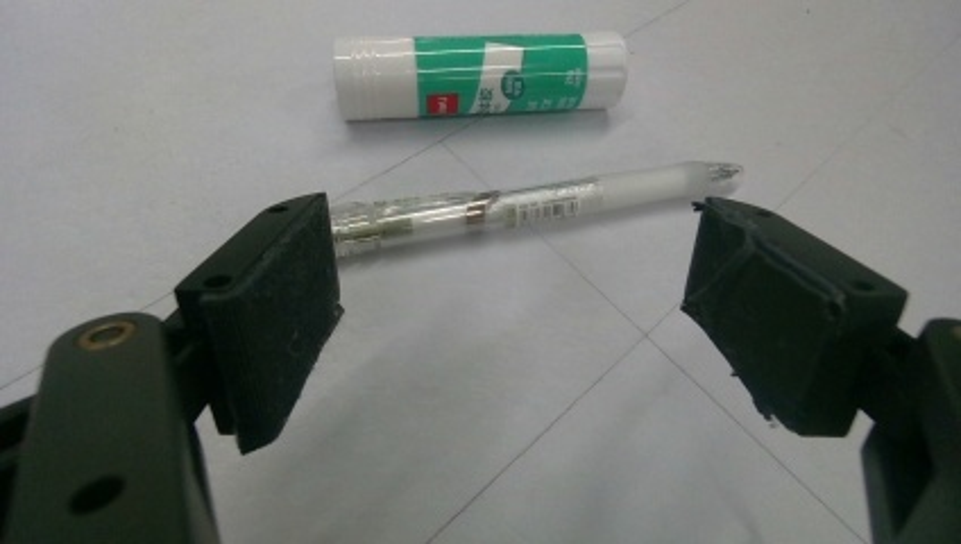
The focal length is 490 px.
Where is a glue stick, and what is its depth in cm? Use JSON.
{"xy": [404, 78], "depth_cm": 15.6}
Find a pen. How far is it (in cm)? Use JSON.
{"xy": [372, 225], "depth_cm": 14.0}
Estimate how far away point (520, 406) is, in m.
0.126
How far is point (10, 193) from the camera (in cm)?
14.6
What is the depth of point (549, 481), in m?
0.117
